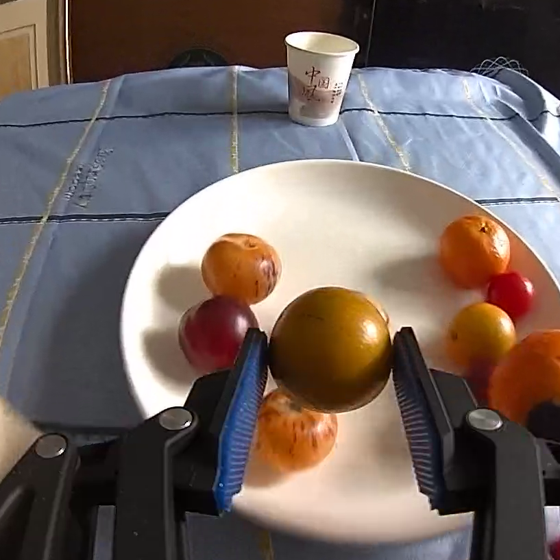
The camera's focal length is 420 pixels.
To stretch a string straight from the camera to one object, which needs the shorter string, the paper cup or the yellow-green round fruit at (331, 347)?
the yellow-green round fruit
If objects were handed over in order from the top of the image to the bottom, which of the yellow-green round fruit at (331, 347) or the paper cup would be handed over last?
the yellow-green round fruit
